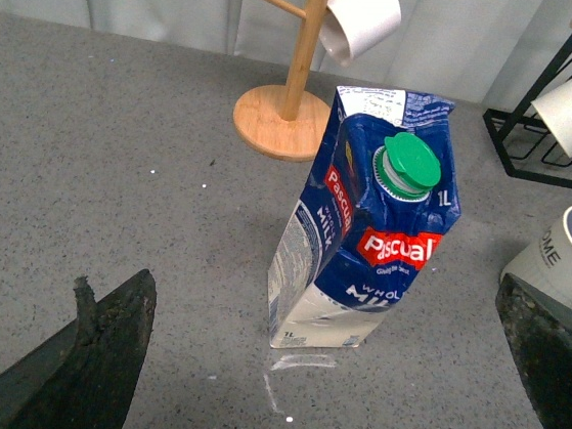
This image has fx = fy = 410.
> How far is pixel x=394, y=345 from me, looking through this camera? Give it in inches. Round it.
14 inches.
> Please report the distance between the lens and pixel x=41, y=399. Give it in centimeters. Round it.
6 centimeters.
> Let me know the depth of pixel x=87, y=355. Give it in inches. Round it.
3 inches.
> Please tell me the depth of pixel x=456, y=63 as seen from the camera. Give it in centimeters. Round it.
59 centimeters.
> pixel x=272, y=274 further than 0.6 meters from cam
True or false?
False.
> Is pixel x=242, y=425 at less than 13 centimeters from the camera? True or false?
False.
